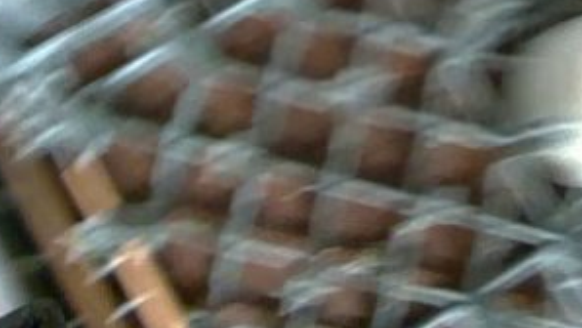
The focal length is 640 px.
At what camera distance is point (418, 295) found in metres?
0.297

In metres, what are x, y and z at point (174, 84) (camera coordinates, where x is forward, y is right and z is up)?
(0.314, -0.055, 0.039)

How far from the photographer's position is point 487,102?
11.70 inches

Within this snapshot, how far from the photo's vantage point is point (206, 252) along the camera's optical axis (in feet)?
1.017

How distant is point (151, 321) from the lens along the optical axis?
12.11 inches

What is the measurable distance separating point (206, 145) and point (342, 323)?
0.350 ft

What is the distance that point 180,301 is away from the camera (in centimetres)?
31.0

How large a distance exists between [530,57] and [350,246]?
0.122 m

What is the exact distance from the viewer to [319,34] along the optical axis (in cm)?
30.9

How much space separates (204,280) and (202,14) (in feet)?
0.416

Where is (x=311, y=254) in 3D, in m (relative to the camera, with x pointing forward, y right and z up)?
(0.305, 0.011, -0.043)

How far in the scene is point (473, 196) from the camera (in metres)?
0.299

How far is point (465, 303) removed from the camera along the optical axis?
29.5cm

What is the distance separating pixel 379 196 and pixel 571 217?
0.092 meters

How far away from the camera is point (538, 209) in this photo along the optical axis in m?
0.292

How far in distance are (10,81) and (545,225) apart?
261 millimetres

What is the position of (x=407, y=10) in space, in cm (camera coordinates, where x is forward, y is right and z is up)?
(30.2, 5.7, 7.5)

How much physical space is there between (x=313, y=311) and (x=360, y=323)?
2.3 centimetres
